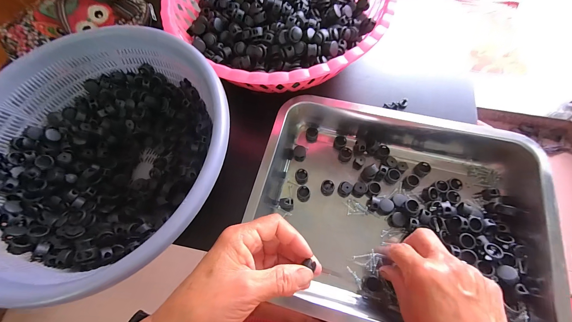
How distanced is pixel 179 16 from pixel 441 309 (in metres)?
0.440

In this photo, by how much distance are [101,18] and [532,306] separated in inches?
27.57

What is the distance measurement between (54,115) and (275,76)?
0.298 m

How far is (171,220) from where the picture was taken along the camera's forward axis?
20.3 centimetres

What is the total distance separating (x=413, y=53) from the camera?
1.379 metres

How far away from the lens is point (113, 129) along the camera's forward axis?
0.333m

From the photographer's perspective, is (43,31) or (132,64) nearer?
(132,64)

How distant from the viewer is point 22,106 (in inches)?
11.71

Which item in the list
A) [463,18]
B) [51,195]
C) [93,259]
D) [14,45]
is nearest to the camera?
[93,259]

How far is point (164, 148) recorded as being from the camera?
13.36 inches

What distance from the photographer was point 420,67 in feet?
4.491

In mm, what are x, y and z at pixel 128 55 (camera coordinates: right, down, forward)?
(-201, -135, 315)

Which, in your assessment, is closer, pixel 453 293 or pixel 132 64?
pixel 453 293

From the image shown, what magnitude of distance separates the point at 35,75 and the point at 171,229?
277mm

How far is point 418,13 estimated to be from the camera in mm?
1311

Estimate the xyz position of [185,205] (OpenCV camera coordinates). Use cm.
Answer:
(-8.5, 3.8, 20.7)

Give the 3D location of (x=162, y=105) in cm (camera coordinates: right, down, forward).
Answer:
(-16.6, -7.5, 33.2)

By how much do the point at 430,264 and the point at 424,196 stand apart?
0.121m

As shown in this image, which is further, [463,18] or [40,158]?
[463,18]

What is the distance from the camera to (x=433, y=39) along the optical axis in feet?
4.283

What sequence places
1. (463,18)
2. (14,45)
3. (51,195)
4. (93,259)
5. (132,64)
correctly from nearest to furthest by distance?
(93,259) < (51,195) < (132,64) < (14,45) < (463,18)

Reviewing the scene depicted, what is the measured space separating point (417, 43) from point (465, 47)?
22.8cm

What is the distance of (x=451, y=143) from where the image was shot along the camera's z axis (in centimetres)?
35.2
